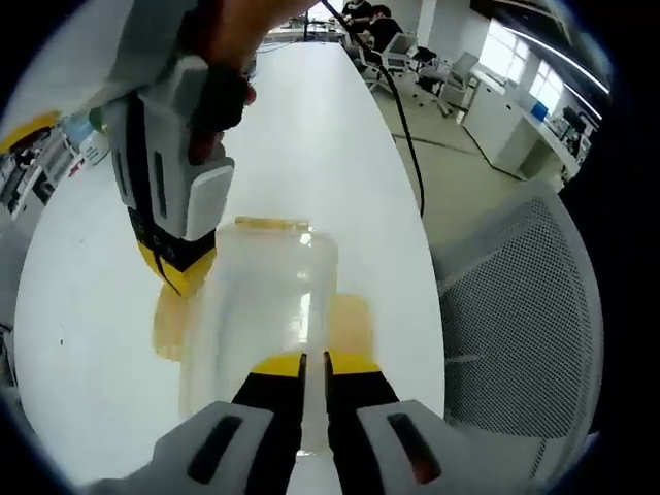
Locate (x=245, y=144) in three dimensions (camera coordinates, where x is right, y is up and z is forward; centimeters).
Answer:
(-14.2, 18.6, 34.0)

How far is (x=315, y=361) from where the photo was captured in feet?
0.62

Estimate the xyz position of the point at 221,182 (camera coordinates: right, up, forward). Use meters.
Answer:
(-0.038, 0.024, 0.070)

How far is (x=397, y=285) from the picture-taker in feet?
0.76

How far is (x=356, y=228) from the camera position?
264 mm

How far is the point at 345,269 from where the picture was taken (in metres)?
0.24

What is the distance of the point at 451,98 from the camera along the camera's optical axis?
6.840 feet

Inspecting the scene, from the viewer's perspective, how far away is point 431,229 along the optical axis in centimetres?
126.5

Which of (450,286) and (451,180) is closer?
(450,286)

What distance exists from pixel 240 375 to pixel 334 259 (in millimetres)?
161

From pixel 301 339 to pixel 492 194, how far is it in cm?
208.3

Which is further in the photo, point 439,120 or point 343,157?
point 439,120

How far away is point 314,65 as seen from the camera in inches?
24.52

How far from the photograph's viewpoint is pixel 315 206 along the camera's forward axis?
27.7 centimetres

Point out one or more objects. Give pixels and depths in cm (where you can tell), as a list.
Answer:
- clear container (270, 309)
- yellow latch (271, 222)
- white table (309, 124): 37.7 cm
- grey mesh chair (521, 320)

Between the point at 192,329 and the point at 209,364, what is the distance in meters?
0.04

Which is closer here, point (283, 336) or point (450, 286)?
point (283, 336)

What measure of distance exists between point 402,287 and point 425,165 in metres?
1.67
